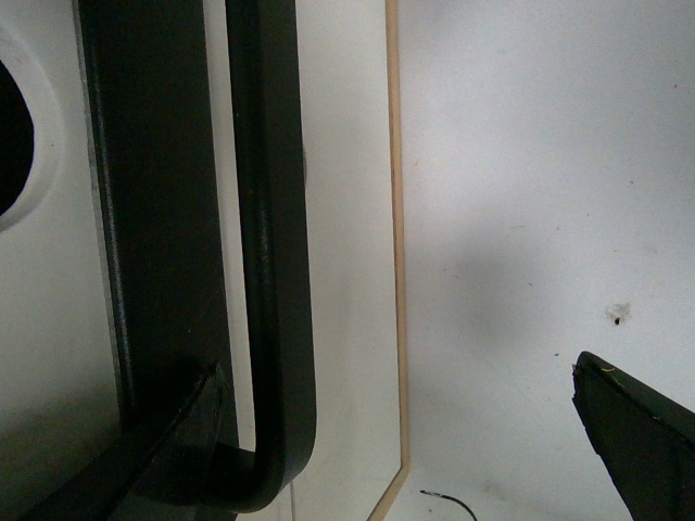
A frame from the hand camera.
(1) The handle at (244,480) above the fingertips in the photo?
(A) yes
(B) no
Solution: (B) no
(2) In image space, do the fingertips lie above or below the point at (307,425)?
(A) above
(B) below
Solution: (A) above
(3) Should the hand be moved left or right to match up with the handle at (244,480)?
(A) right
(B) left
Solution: (B) left
